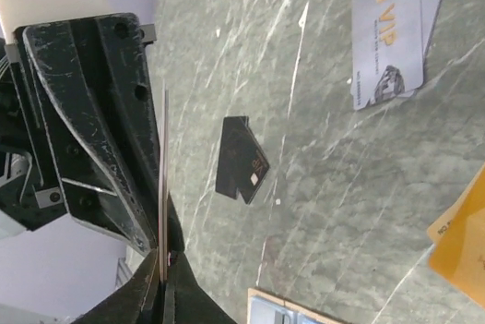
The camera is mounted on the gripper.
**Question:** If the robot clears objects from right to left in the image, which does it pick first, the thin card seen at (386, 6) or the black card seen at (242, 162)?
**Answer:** the thin card

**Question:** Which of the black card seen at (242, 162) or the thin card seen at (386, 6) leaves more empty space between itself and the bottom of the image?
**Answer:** the thin card

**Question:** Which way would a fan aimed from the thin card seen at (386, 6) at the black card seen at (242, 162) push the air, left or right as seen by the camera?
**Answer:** left

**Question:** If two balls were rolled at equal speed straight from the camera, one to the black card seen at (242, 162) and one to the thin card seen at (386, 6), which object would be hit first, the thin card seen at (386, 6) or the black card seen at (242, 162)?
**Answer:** the thin card

